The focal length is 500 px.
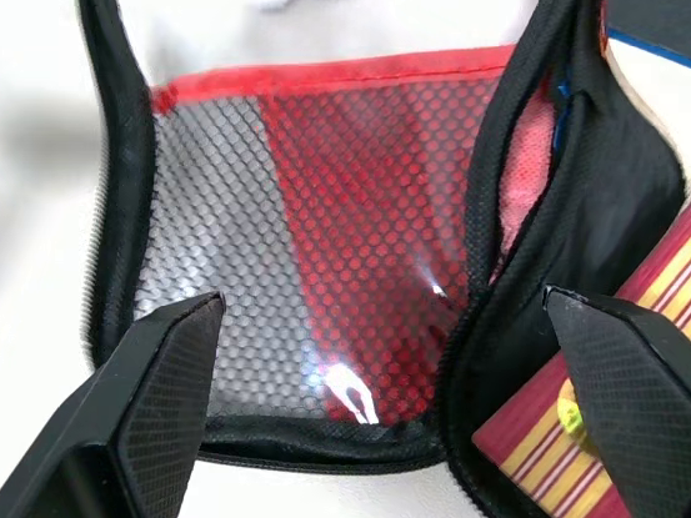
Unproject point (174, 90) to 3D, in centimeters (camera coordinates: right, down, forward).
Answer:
(-6.9, -6.9, 19.8)

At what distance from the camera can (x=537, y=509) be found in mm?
116

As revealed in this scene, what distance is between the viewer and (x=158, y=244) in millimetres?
182

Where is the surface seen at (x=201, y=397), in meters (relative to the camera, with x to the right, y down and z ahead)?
(-0.026, 0.025, 0.088)

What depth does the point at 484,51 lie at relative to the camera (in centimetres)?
17.0

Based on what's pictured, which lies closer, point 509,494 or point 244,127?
point 509,494

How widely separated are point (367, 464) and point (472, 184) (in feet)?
0.292

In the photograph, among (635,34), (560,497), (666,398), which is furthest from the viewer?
(635,34)

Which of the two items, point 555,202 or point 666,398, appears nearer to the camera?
point 666,398

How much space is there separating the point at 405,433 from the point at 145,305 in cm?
10.1

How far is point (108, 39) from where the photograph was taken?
7.37 inches

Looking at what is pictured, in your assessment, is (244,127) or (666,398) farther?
(244,127)

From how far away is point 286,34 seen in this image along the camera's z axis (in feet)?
0.718

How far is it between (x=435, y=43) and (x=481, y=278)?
0.099 m

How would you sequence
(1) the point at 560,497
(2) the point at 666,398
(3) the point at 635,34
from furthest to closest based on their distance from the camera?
1. (3) the point at 635,34
2. (1) the point at 560,497
3. (2) the point at 666,398

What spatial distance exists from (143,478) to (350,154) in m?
0.131

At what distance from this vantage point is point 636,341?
0.076 metres

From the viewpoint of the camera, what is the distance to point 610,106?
144 millimetres

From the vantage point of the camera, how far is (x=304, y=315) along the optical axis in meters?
0.159

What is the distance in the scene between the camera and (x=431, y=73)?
0.173m

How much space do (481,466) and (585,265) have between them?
0.196ft

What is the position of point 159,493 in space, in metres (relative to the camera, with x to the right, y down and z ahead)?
(-0.026, 0.033, 0.068)

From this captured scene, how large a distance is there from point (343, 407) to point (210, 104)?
4.97 inches
